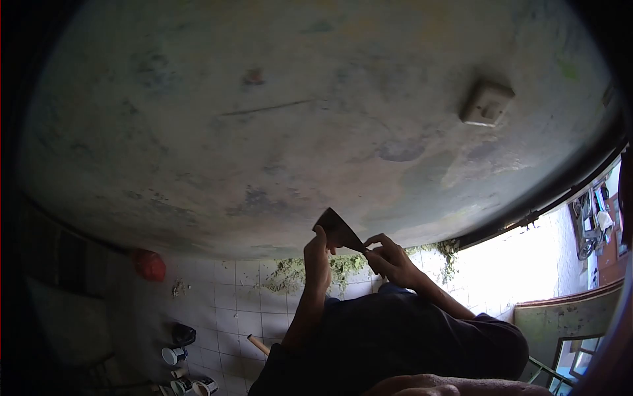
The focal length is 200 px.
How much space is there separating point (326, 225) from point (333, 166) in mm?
129

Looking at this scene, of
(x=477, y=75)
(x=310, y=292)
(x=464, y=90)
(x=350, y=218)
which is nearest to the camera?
(x=477, y=75)

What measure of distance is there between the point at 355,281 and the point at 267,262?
68.8 cm

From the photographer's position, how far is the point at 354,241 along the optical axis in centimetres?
41.1

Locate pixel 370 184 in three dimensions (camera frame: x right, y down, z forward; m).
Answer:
(0.099, -0.031, 0.437)

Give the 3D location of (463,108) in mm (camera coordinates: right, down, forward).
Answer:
(198, -127, 218)

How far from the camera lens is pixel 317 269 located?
40.0 cm

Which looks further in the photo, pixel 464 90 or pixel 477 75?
pixel 464 90

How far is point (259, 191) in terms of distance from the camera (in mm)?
430

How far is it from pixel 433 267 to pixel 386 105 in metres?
1.577

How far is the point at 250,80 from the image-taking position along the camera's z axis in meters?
0.180

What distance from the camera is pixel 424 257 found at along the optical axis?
1446 millimetres

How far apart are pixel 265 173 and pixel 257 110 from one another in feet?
0.509

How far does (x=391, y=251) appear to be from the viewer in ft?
1.252

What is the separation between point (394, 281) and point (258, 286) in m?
1.347

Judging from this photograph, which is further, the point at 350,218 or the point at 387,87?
the point at 350,218

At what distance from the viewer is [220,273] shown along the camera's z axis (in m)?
1.462

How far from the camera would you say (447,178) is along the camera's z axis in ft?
1.373

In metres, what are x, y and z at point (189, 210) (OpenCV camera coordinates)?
(-0.402, 0.036, 0.507)

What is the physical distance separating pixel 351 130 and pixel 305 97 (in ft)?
0.282

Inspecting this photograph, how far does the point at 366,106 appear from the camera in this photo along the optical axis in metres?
0.230

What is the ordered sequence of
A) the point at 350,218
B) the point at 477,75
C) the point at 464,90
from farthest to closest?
1. the point at 350,218
2. the point at 464,90
3. the point at 477,75

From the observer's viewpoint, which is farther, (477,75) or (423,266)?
(423,266)
